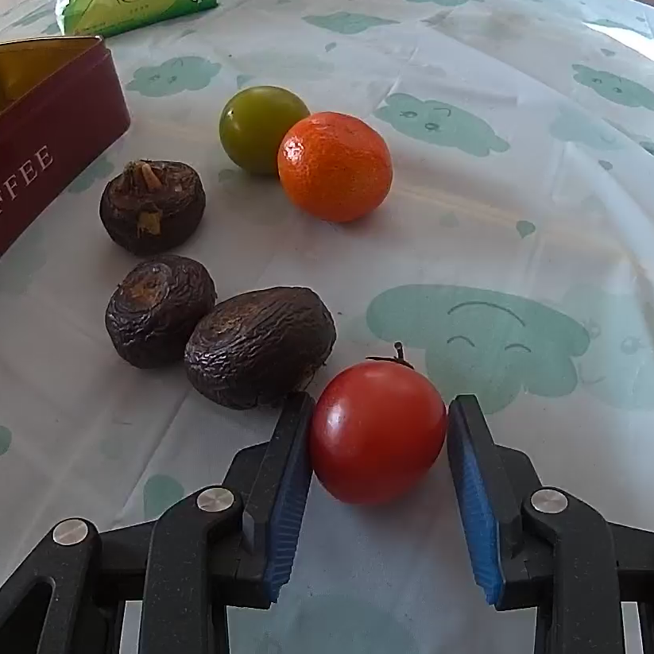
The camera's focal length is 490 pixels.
The span of the dark brown fruit at x=256, y=346 from edge to edge is 39 mm.
The span of the red tomato at x=379, y=422 from edge to edge is 33 mm.
Out of the green tomato at x=256, y=121 and the red tomato at x=379, y=422, closest to the camera is the red tomato.
